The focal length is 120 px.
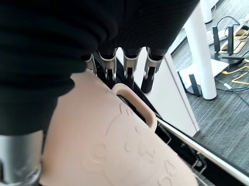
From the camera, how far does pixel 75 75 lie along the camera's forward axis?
0.268 ft

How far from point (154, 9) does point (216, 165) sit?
153mm

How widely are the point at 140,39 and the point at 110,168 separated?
0.237ft

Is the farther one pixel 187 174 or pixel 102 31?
pixel 187 174

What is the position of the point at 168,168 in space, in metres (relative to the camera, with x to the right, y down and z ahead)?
(0.029, 0.040, 0.072)

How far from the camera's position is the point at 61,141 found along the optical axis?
6.9cm

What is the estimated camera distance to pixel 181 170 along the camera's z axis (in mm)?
72

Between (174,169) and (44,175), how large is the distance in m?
0.072

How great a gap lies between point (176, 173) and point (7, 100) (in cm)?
8.9

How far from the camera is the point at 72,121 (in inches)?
2.90

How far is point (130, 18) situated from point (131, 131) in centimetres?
6.1

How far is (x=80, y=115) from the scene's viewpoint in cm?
7.6

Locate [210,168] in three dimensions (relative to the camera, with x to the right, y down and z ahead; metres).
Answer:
(0.096, 0.073, 0.127)

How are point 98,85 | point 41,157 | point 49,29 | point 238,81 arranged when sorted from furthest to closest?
point 238,81, point 98,85, point 41,157, point 49,29

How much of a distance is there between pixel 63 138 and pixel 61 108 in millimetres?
18

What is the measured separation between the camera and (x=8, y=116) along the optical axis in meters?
0.045

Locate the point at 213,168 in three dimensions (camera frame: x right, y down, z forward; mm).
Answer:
(98, 70, 124)

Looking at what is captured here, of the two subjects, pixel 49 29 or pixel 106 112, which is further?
pixel 106 112

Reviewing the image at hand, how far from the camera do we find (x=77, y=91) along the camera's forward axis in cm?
8.0

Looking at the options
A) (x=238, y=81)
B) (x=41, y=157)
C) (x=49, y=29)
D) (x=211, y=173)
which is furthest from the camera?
(x=238, y=81)

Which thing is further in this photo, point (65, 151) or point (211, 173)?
point (211, 173)

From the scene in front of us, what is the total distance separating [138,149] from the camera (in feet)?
0.240

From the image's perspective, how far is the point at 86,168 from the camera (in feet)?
0.218
